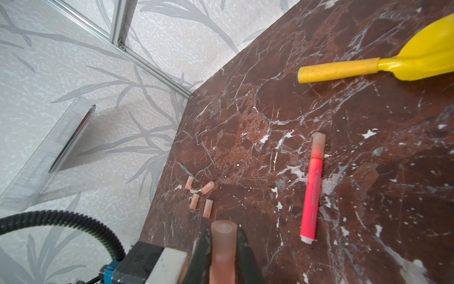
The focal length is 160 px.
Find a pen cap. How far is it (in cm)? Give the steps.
Location: (319, 137)
Opposite edges: (317, 158), (319, 132)
Span in pixels = √((319 - 317)² + (158 - 132)²) = 26 px
Actual span ≈ 3.5 cm
Distance = focal length · actual span / span in pixels = 160 · 3.5 / 26 = 21.5 cm
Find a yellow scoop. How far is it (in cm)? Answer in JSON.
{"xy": [410, 67], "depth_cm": 18.0}
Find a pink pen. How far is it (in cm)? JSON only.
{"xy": [314, 175], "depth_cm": 20.8}
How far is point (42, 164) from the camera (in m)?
0.465
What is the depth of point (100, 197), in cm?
62.6
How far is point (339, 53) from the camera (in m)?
0.267
